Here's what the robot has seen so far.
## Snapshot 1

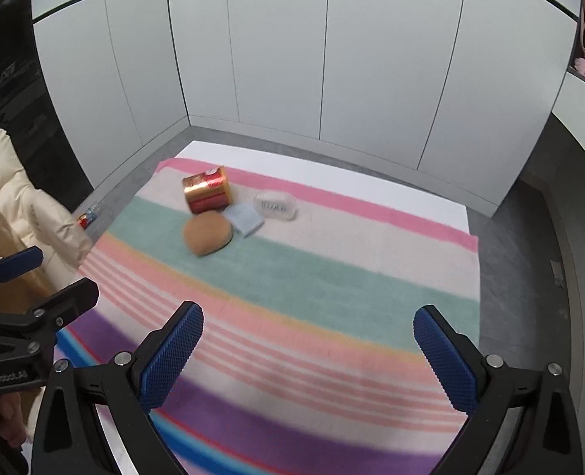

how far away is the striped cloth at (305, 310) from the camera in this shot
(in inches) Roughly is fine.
10 in.
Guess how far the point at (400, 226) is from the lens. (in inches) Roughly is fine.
13 in.
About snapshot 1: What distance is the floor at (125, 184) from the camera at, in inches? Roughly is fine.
44 in.
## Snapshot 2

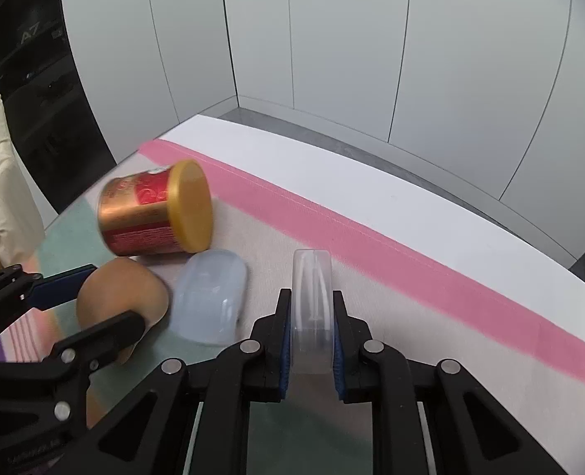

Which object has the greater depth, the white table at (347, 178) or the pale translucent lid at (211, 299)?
The white table.
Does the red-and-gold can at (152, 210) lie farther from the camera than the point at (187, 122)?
No.
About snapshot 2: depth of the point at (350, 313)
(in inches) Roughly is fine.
5 in.
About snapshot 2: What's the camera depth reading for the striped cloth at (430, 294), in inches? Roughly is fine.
5 in.
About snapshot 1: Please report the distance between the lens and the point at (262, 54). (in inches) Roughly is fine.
35 in.
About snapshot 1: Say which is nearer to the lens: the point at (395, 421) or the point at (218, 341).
The point at (395, 421).
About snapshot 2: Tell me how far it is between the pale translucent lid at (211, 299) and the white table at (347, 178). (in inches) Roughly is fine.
5 in.
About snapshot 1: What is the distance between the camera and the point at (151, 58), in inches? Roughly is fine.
36 in.
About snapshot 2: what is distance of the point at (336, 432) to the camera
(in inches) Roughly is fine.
3 in.
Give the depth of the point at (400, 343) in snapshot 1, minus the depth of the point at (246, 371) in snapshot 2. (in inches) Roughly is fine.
6 in.
